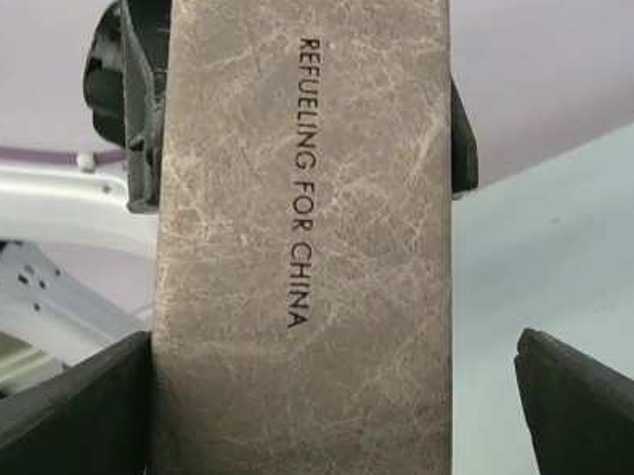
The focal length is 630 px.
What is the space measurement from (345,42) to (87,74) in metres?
0.197

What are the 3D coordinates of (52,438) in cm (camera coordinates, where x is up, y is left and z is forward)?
(-3.0, 3.9, 9.3)

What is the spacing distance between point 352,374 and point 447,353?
2.1 centimetres

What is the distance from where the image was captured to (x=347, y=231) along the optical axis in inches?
5.38

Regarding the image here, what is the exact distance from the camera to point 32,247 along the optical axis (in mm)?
475

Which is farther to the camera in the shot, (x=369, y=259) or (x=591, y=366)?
(x=369, y=259)

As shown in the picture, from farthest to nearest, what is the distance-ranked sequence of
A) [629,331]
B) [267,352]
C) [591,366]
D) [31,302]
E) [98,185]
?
[629,331] > [31,302] > [98,185] > [267,352] > [591,366]

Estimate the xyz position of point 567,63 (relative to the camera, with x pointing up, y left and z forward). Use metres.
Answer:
(0.218, -0.314, 0.782)

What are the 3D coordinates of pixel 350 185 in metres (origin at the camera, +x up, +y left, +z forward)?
(0.011, -0.007, 0.139)

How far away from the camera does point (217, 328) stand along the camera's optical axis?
0.430ft

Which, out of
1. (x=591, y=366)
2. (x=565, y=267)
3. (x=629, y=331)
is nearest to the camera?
(x=591, y=366)

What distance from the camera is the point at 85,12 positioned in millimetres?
660

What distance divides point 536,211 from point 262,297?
67.6 cm

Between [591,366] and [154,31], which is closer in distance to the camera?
[591,366]

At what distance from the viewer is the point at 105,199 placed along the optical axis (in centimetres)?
37.2

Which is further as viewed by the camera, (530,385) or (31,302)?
(31,302)

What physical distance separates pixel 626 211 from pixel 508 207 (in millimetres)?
138

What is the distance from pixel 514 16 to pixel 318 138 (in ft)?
2.230

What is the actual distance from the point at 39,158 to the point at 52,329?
150 millimetres

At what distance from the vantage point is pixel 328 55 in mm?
145

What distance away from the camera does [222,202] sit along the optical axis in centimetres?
13.7

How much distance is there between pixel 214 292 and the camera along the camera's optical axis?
133mm

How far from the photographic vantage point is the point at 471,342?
2.145 ft
